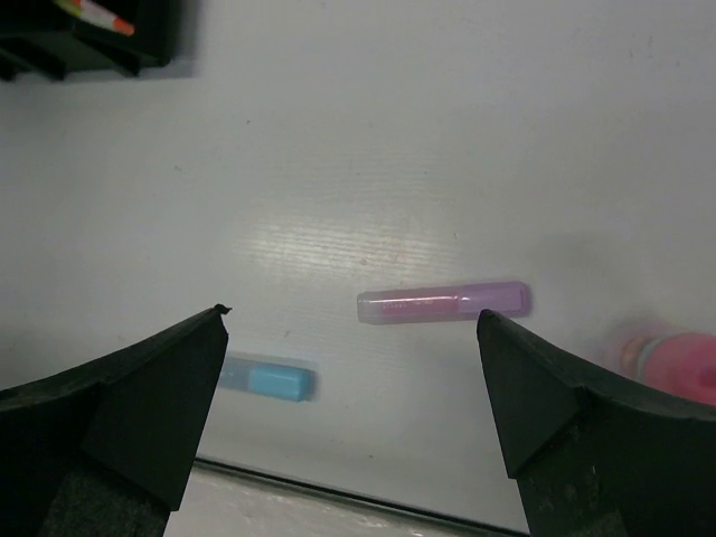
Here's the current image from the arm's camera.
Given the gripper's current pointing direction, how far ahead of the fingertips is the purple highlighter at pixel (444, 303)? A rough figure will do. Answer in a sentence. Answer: Along the gripper's pointing direction, the purple highlighter at pixel (444, 303) lies ahead of the fingertips by 0.10 m.
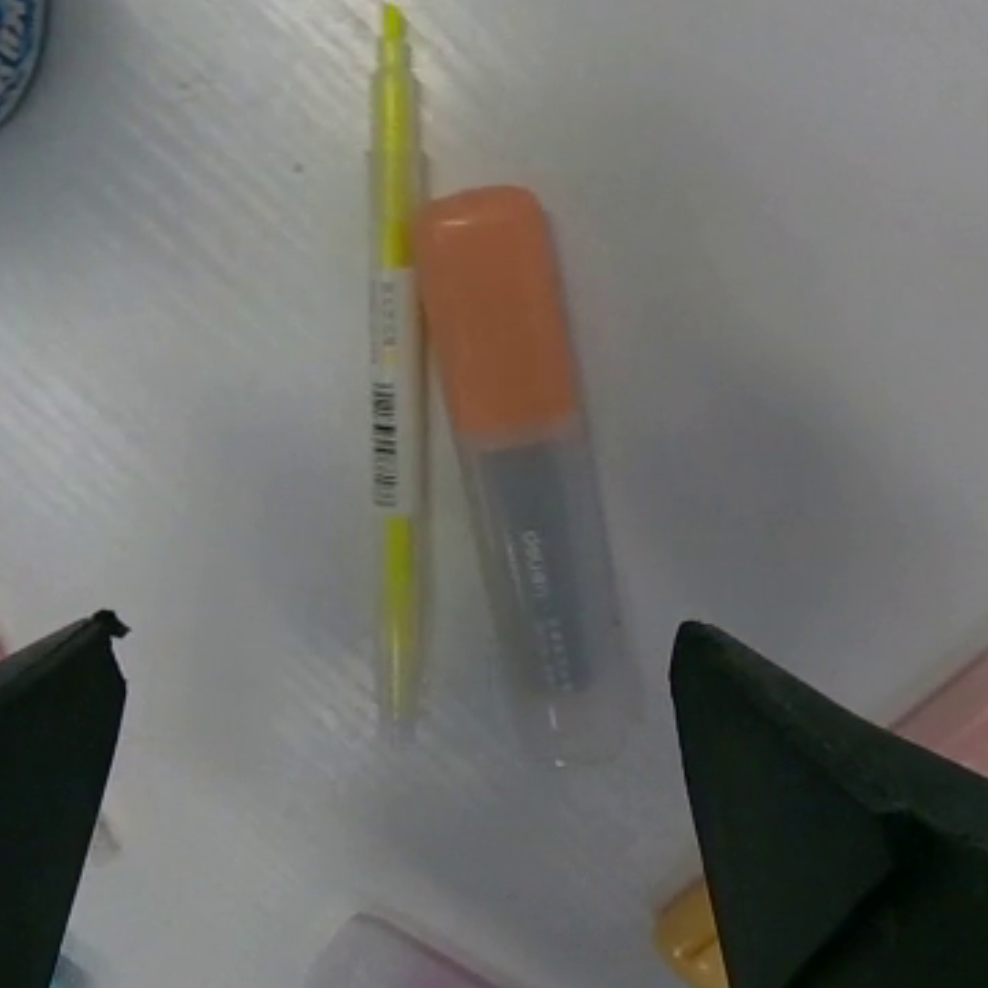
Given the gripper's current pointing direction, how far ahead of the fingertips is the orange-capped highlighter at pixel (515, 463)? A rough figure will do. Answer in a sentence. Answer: Along the gripper's pointing direction, the orange-capped highlighter at pixel (515, 463) lies ahead of the fingertips by 0.06 m.
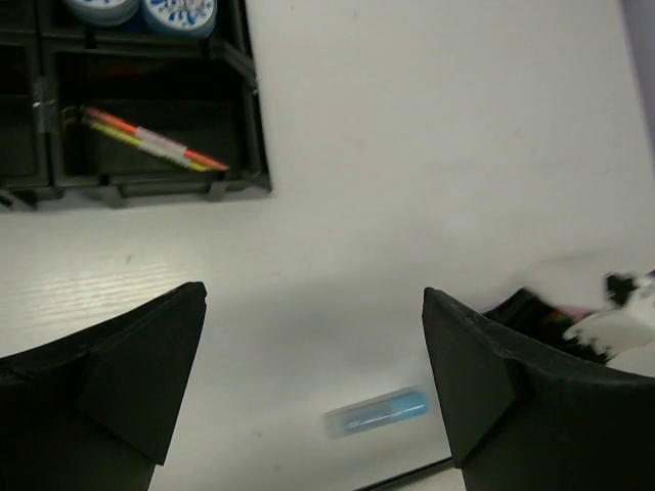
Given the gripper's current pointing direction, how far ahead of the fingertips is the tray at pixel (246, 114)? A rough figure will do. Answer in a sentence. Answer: Along the gripper's pointing direction, the tray at pixel (246, 114) lies ahead of the fingertips by 0.27 m.
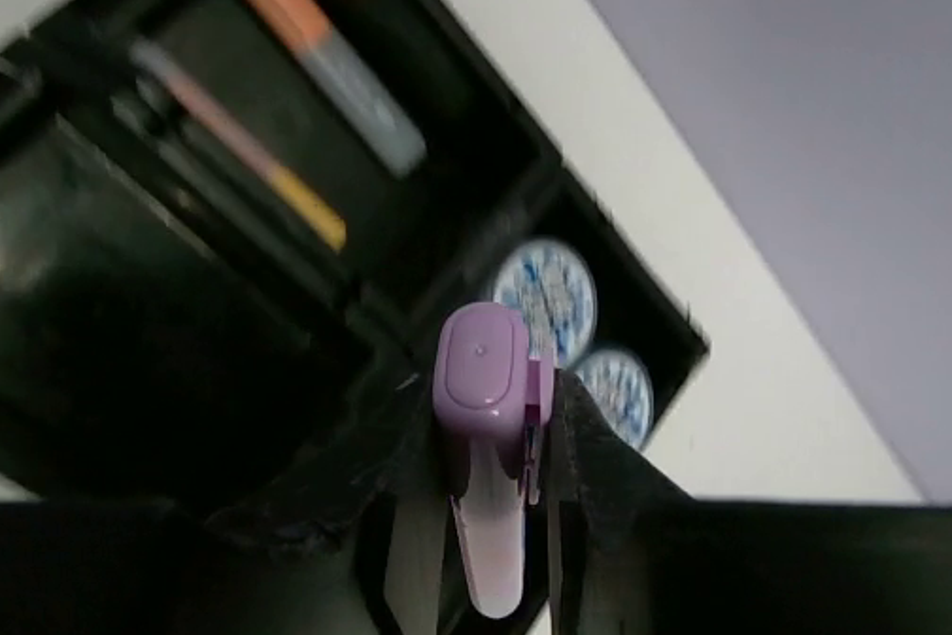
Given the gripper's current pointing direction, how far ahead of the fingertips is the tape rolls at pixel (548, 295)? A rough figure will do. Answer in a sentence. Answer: Along the gripper's pointing direction, the tape rolls at pixel (548, 295) lies ahead of the fingertips by 0.15 m.
